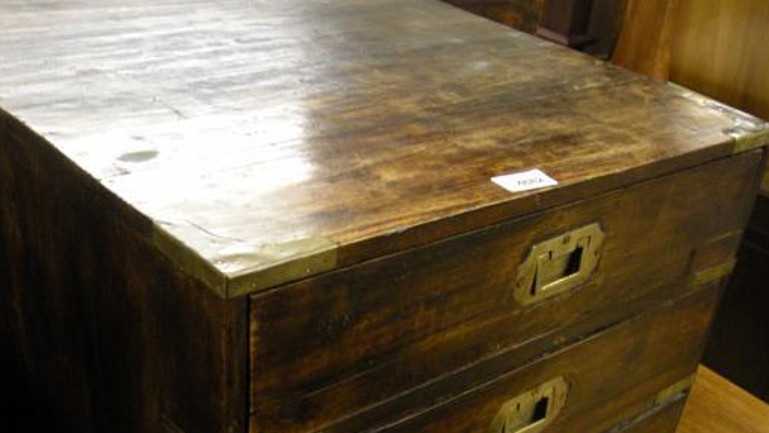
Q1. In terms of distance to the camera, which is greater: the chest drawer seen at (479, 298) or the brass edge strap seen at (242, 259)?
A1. chest drawer

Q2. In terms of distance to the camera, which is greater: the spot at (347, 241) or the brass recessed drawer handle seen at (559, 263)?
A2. brass recessed drawer handle seen at (559, 263)

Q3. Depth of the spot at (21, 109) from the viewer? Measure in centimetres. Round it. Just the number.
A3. 99

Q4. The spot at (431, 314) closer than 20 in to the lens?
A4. no

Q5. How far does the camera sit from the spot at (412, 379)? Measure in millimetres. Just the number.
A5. 1003

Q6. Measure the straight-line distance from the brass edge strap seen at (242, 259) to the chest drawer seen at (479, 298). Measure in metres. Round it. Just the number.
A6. 0.22

